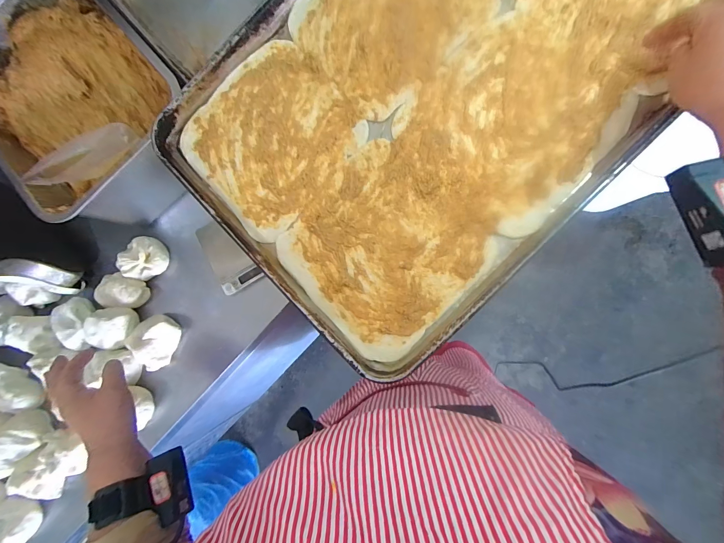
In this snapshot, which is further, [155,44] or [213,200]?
[155,44]

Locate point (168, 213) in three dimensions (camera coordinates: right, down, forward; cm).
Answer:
(-33.7, -10.1, 57.4)

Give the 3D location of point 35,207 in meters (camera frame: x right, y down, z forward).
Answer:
(-0.446, -0.087, 0.452)

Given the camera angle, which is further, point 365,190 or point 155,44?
point 155,44

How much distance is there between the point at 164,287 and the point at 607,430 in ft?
4.59

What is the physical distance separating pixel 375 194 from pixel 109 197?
1.399 ft

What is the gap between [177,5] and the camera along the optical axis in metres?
0.46

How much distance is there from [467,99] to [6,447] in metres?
0.82

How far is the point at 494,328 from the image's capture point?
4.114 feet

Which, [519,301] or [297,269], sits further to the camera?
[519,301]

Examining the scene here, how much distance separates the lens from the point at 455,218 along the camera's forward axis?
13.88 inches

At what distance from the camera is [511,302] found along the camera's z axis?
1231 millimetres

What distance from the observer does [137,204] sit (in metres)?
0.57

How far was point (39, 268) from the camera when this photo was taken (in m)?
0.49

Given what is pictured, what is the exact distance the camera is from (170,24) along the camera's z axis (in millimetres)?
460

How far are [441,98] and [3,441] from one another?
79.8cm

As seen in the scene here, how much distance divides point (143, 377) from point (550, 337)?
1.23m

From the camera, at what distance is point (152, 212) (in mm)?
609

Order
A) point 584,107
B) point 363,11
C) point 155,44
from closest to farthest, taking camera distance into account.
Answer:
1. point 584,107
2. point 363,11
3. point 155,44

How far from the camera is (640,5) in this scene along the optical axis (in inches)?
13.62

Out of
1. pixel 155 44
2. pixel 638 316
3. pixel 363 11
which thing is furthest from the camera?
pixel 638 316

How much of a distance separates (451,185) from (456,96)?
0.319 ft

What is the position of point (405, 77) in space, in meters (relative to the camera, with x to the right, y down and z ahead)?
(0.049, -0.217, 0.370)
